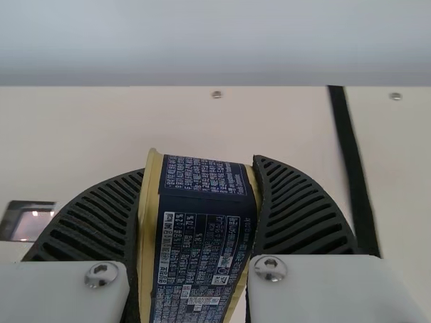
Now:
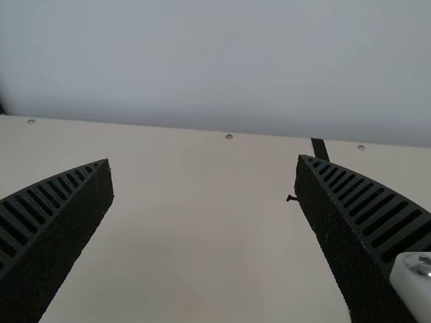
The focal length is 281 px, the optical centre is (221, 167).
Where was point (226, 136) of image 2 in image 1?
[213, 94]
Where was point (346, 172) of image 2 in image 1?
on the gripper
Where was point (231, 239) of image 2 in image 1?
hidden
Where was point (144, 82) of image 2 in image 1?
[81, 24]
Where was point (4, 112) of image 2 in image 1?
out of view
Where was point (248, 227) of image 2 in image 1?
hidden
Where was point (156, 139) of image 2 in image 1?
[117, 111]
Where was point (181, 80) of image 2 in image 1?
[133, 15]
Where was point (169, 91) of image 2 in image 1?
[120, 33]
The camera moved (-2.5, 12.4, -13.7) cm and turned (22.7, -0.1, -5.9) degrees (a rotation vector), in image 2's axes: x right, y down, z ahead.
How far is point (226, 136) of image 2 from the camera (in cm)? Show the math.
In image 1: (213, 94)
Lens distortion: small
Corrected for the turn = (213, 94) rotated by (-22.7, 0.1, 5.9) degrees = (215, 207)
Shift in y = 207 - 136 = 71 px
Pixels from centre = 207 - 167 = 40 px
Depth = (focal length * move down - pixels from centre * move ahead) / shift = (281 * 12.4 - 40 * (-13.7)) / 71 = (3484.4 - (-548)) / 71 = 4032.4 / 71 = 56.8 cm
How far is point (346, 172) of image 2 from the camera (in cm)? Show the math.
In image 1: it moves with the camera, so can't triangulate
Estimated depth: about 9.9 cm
